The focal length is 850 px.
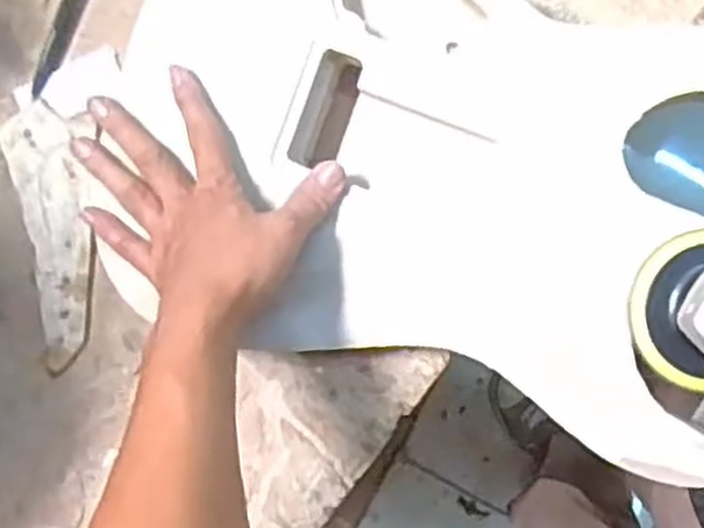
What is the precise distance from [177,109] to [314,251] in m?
0.119

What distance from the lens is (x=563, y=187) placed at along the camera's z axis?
0.517 m

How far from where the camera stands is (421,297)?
54.0cm

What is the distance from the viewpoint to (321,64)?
54.5 cm

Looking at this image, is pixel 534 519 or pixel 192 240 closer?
pixel 192 240

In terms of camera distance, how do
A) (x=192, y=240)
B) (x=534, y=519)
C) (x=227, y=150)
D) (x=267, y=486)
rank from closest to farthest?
(x=192, y=240)
(x=227, y=150)
(x=267, y=486)
(x=534, y=519)

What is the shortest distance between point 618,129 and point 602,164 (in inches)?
0.90

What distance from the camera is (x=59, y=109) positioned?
616mm

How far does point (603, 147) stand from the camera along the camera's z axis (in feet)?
1.654

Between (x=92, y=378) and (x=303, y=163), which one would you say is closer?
(x=303, y=163)

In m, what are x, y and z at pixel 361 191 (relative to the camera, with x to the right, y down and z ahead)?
(0.007, -0.045, 0.540)

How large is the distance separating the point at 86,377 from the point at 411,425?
72.4cm

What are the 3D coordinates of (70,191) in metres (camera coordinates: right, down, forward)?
(-0.186, -0.047, 0.614)

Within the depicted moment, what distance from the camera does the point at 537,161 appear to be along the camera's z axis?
0.518 m

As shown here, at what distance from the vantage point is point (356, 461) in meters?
0.586

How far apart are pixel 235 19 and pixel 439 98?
0.132m

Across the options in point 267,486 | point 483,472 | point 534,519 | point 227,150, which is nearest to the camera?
point 227,150

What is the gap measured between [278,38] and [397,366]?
0.221 m

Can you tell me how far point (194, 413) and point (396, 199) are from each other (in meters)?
0.204

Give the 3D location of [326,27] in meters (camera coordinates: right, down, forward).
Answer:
(-0.013, -0.143, 0.534)

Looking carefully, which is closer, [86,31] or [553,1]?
[553,1]

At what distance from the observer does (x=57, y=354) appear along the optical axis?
2.006ft

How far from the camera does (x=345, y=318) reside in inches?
21.32
